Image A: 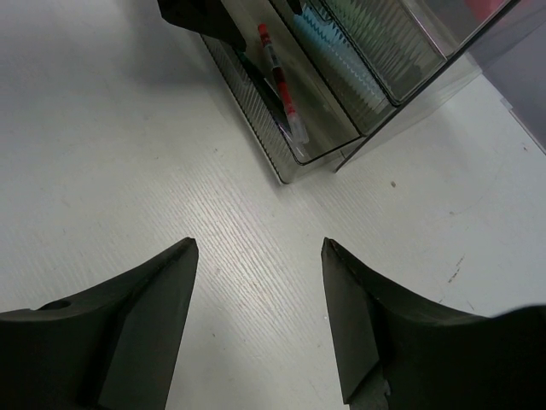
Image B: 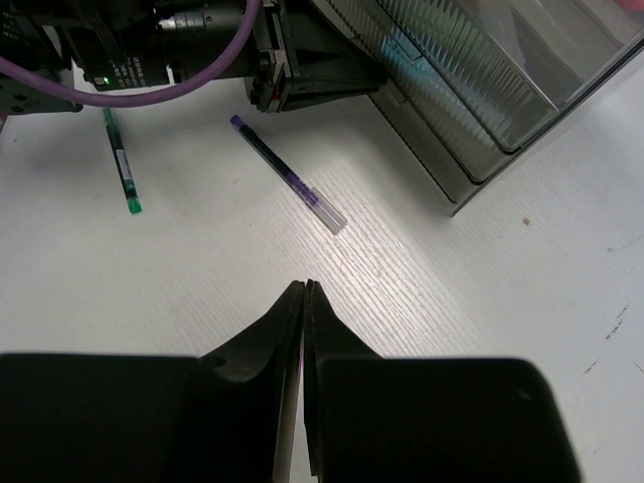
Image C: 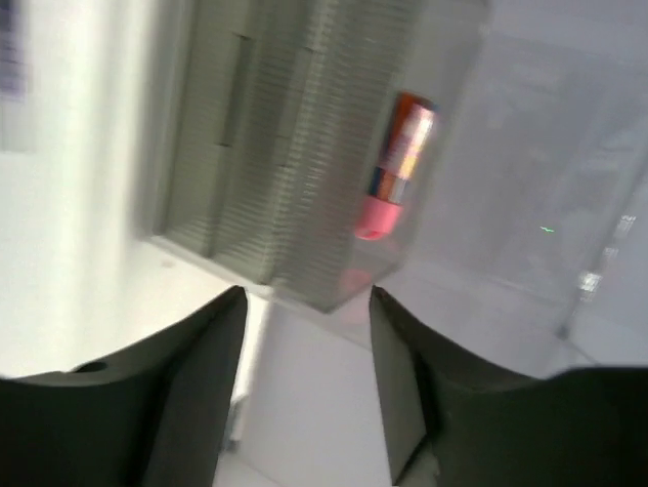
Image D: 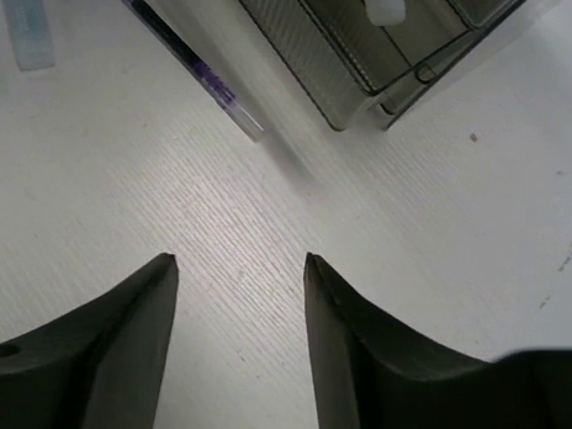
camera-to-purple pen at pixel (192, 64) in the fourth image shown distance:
33 centimetres.
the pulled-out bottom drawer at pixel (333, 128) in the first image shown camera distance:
35 centimetres.
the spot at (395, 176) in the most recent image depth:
35 centimetres.
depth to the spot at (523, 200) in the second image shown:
34 centimetres.
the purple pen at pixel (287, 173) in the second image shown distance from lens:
34 centimetres.
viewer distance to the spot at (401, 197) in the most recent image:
34 centimetres.
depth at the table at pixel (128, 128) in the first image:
30 centimetres.
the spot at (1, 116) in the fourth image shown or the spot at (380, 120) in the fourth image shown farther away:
The spot at (380, 120) in the fourth image shown.
